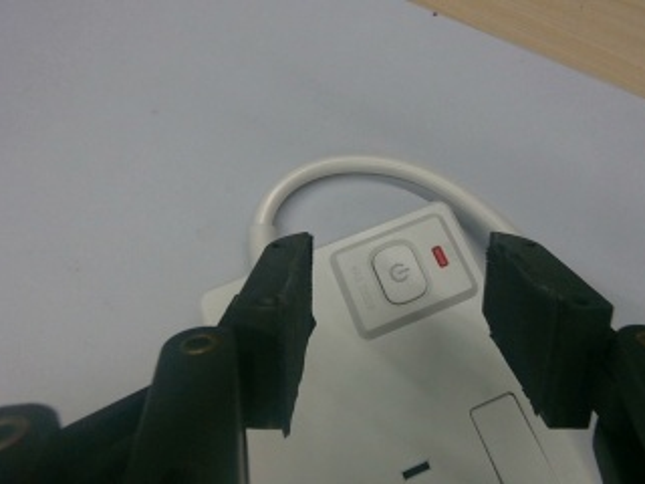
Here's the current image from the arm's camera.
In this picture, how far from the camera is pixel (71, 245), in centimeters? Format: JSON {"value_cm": 18}
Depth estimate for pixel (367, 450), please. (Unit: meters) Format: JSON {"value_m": 0.12}
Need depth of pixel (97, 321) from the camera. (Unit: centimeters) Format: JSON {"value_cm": 17}
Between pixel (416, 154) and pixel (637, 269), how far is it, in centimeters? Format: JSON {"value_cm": 9}
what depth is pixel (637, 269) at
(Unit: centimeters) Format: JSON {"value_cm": 15}
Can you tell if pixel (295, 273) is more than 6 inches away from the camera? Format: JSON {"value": false}
